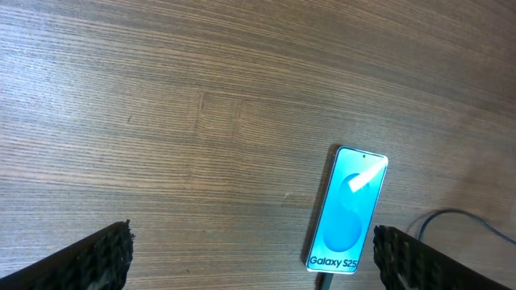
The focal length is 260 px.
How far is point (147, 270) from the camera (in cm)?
25.1
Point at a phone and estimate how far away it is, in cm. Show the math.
Pixel: (359, 168)
Endpoints: (330, 271), (364, 151)
Span in the image = √((364 − 330)² + (271 − 151)²) = 125 px
True span ≈ 14.5 cm
Depth = focal length × true span / span in the image = 260 × 14.5 / 125 = 30.2 cm
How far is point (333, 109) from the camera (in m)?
0.286
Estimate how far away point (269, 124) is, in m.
0.268
